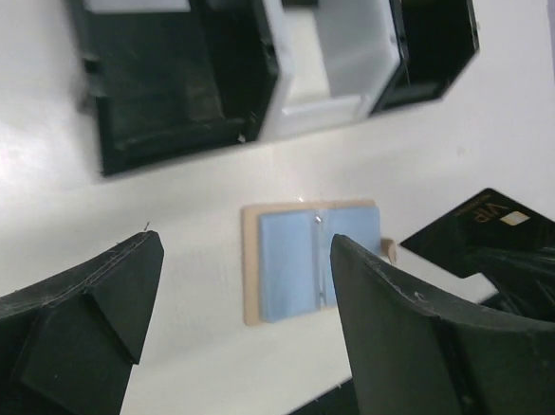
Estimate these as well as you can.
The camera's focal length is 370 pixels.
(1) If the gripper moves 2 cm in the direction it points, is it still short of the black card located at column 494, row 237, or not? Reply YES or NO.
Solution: YES
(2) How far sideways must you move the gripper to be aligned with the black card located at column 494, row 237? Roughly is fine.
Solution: 15 cm to the right
